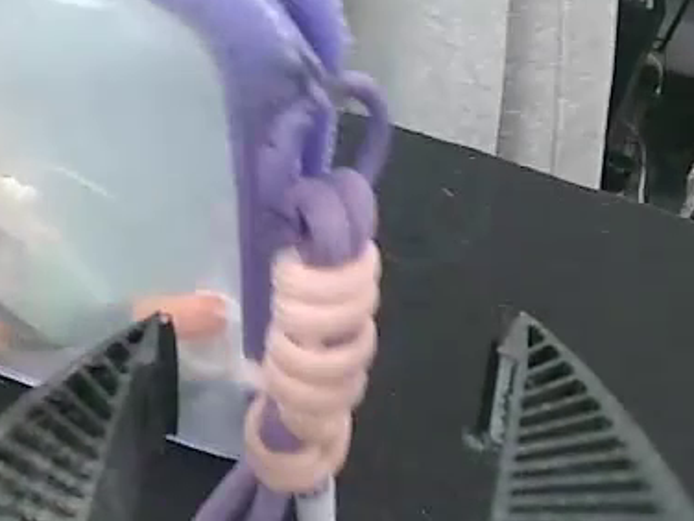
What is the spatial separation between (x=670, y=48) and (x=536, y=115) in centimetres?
104.6

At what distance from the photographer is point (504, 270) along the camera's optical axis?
33.2 centimetres

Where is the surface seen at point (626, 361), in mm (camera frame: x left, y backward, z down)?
(-96, -310, 34)

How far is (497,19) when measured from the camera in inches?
20.39

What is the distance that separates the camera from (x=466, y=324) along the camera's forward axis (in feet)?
1.02

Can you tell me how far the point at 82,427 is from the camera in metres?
0.10

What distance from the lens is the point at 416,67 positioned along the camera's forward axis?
54.4cm

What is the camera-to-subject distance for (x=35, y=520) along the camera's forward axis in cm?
8.8

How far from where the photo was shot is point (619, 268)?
342 millimetres

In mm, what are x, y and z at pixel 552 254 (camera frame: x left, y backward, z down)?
(-80, -343, -3)

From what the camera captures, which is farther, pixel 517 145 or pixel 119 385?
pixel 517 145

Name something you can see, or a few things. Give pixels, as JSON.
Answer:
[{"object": "zip slider", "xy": [314, 121]}]

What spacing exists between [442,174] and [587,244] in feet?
0.21

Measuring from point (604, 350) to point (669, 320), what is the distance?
0.104 ft

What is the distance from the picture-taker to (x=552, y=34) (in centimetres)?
53.3

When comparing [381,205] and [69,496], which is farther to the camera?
[381,205]

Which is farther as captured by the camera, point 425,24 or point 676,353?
point 425,24
